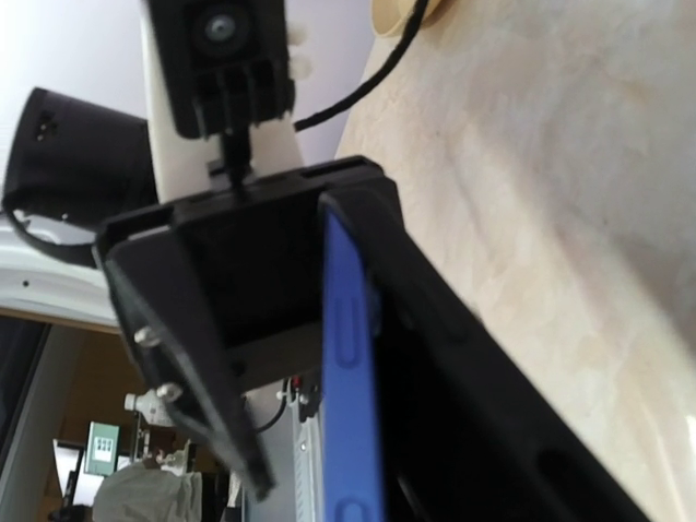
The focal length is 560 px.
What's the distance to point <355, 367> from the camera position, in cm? I'd estimate 8.4 centimetres.
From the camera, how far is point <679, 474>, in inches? Close to 5.5 inches.
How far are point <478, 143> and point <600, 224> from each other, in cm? Looks like 12.2 centimetres.
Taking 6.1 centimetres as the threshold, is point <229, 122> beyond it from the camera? yes
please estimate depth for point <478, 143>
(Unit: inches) Estimated at 12.0 inches.
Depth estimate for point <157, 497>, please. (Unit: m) 2.724 metres.
